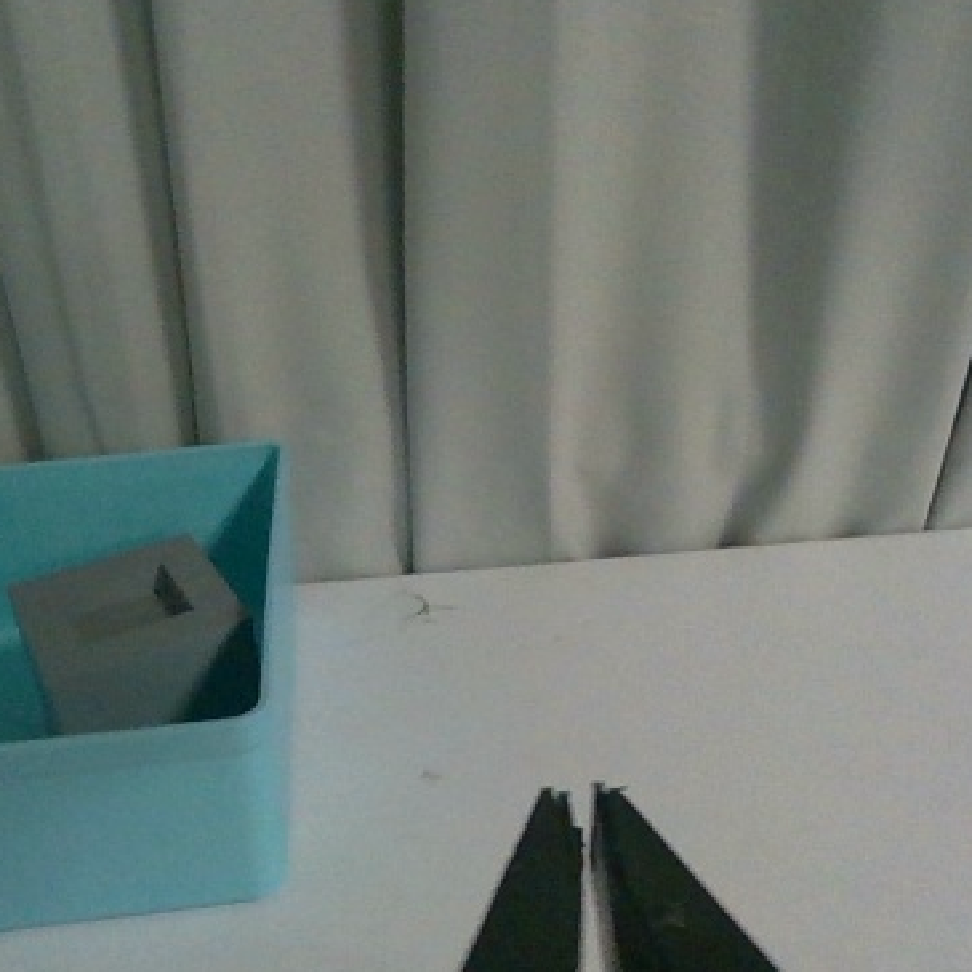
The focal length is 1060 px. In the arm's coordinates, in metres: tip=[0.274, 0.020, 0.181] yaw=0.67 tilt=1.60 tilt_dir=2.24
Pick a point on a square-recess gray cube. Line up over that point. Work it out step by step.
Square-recess gray cube: at (139, 640)
Spot straight below the gripper: below the picture
Offset right in the picture: about -0.150 m
Offset up in the picture: about 0.306 m
Picture right, in the arm's axes = (cos(yaw), sin(yaw)) = (cos(0.67), sin(0.67)) = (0.784, 0.621)
Picture up, in the arm's axes = (-sin(yaw), cos(yaw)) = (-0.621, 0.784)
Move = offset right * picture right + offset up * picture up = -0.150 * (0.784, 0.621) + 0.306 * (-0.621, 0.784) = (-0.308, 0.147) m
Goal = tip + move = (0.274, 0.020) + (-0.308, 0.147) = (-0.034, 0.167) m
Distance to move = sqrt((-0.308)^2 + 0.147^2) = 0.341 m
Lined up before the move (within 0.02 m)? 0.341 >= 0.02, so no
